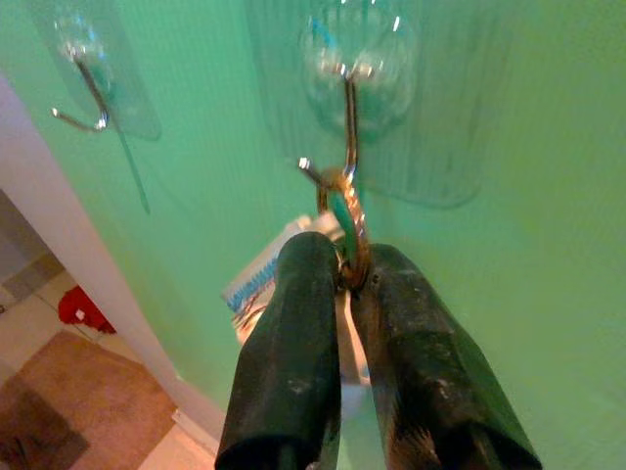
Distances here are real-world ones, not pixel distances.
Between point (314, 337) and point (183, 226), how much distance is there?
147 millimetres

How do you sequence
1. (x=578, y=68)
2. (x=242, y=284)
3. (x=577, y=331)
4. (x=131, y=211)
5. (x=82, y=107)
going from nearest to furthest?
(x=578, y=68)
(x=577, y=331)
(x=242, y=284)
(x=82, y=107)
(x=131, y=211)

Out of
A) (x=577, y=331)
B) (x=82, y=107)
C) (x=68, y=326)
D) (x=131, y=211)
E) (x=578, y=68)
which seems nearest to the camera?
(x=578, y=68)

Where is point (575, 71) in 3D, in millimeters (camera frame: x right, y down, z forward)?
(43, -26, 65)

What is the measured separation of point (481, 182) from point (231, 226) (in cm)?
10.5

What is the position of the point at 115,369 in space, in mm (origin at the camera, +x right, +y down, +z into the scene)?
(-494, 355, 983)

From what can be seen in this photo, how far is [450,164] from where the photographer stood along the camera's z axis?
3.51 inches

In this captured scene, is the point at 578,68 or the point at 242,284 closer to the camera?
the point at 578,68

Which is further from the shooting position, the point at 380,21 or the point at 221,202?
the point at 221,202

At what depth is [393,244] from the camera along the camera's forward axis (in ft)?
0.370

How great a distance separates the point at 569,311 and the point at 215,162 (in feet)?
0.384

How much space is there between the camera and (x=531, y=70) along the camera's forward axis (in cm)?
6.9

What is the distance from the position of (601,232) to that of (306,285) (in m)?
0.060

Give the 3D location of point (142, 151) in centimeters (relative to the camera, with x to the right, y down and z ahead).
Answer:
(-7.4, -3.3, 17.1)

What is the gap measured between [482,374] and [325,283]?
0.031 meters

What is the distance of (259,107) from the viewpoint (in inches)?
4.49

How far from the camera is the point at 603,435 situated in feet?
0.371

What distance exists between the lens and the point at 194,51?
11.6 centimetres

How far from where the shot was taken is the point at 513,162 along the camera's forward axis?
3.17 inches

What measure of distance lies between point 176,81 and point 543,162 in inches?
4.31

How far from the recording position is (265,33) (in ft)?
0.322

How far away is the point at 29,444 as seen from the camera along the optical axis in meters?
0.906

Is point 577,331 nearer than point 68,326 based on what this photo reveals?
Yes
